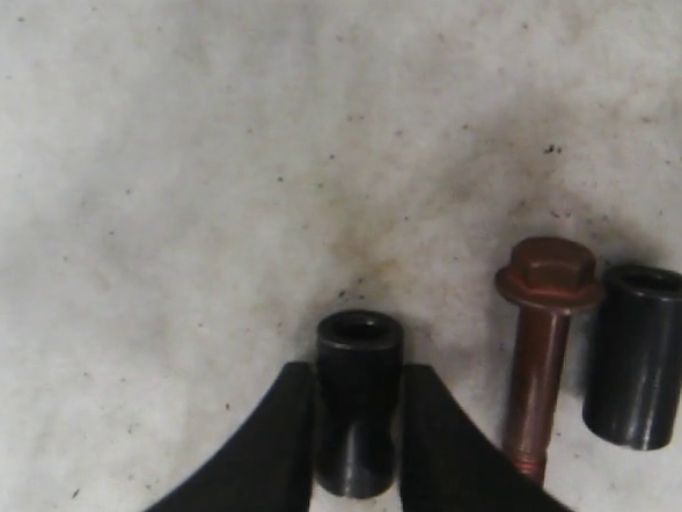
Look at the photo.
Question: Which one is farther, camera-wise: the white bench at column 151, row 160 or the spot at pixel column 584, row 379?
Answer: The spot at pixel column 584, row 379 sits farther back.

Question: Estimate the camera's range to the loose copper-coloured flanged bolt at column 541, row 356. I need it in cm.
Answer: It's about 12 centimeters away.

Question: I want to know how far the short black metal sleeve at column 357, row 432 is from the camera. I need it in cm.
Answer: 11 centimeters from the camera.

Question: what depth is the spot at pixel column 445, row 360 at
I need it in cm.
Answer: It's roughly 13 centimeters from the lens.

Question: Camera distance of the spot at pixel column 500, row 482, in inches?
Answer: It's roughly 3 inches from the lens.

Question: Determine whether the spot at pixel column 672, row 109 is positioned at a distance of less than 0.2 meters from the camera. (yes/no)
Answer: yes

